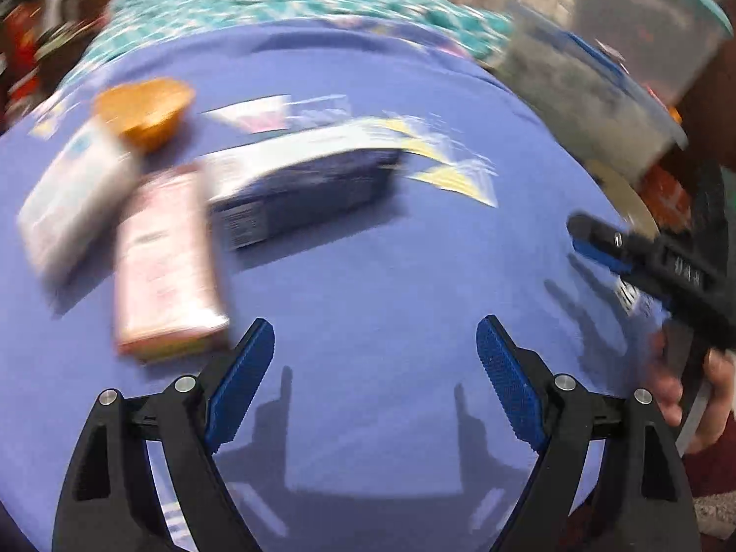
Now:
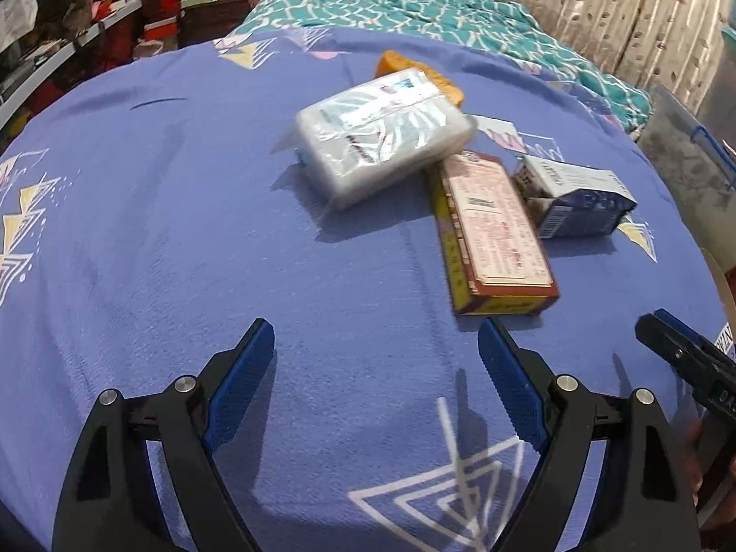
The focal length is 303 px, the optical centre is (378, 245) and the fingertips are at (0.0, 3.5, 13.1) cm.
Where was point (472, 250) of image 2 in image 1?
[122, 304]
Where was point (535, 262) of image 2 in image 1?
[192, 296]
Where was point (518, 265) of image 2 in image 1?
[167, 306]
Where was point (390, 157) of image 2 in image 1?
[63, 232]
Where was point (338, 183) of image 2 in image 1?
[38, 270]
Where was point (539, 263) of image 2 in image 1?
[197, 295]
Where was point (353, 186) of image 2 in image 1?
[47, 268]
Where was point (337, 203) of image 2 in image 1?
[55, 281]
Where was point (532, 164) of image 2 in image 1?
[208, 165]
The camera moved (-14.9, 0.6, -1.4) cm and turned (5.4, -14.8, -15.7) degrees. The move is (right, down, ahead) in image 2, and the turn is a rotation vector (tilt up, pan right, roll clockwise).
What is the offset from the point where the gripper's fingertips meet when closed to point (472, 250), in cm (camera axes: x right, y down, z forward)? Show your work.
Same point in image 1: (122, 304)
Lens distortion: too large to triangulate
Estimated depth ~ 15.1 cm
Right of the camera = (x - centre x) * depth / focal length = (472 - 378) * 15.1 / 303 = 4.7 cm
Down from the camera = (y - centre y) * depth / focal length = (250 - 245) * 15.1 / 303 = 0.2 cm
From the fingertips = (right, down, depth) - fingertips = (4.7, 0.2, 15.1) - (0.0, 3.5, 13.1) = (4.7, -3.3, 2.0) cm
Would the fingertips close on that exact spot? no
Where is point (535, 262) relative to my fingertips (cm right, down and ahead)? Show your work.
Same point in image 1: (192, 296)
Lens distortion: too large to triangulate
Estimated depth ~ 15.5 cm
Right of the camera ~ 8.9 cm
Down from the camera ~ 1.0 cm
From the fingertips = (right, down, depth) - fingertips = (8.9, 1.0, 15.5) - (0.0, 3.5, 13.1) = (8.9, -2.5, 2.4) cm
Would the fingertips close on that exact spot? no
